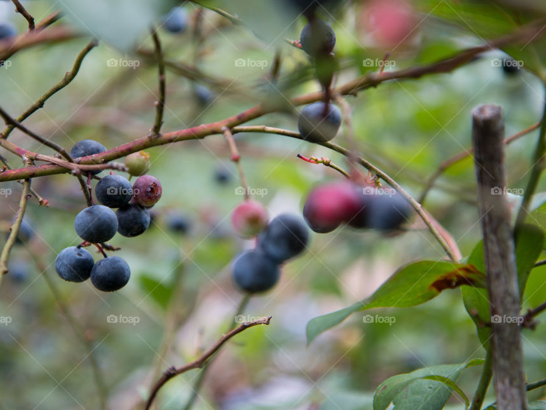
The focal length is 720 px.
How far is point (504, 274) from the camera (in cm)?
15.1
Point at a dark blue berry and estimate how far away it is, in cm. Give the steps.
Position in the image: (255, 271)
Edge pixels: (232, 266), (278, 277)
Size in pixels = sqrt((278 - 232)^2 + (277 - 266)^2) = 47 px
True size ≈ 1.4 cm
Depth = focal length * true size / size in pixels = 720 * 1.4 / 47 = 21.4 cm
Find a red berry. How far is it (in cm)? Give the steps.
Position in the image: (331, 206)
Edge pixels: (305, 220), (358, 191)
Size in pixels = sqrt((358 - 305)^2 + (220 - 191)^2) = 60 px
True size ≈ 1.4 cm
Depth = focal length * true size / size in pixels = 720 * 1.4 / 60 = 16.8 cm
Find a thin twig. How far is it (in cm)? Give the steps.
Position in the image: (160, 86)
Edge pixels: (154, 28), (158, 134)
Size in pixels = sqrt((158 - 154)^2 + (134 - 28)^2) = 106 px
True size ≈ 2.7 cm
Depth = focal length * true size / size in pixels = 720 * 2.7 / 106 = 18.3 cm
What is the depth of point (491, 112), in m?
0.143
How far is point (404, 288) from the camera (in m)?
0.180
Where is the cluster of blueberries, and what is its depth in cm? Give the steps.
Position in the image: (109, 220)
Edge pixels: (89, 278), (136, 152)
Size in pixels = sqrt((136 - 89)^2 + (278 - 152)^2) = 134 px
True size ≈ 3.6 cm
Depth = focal length * true size / size in pixels = 720 * 3.6 / 134 = 19.3 cm
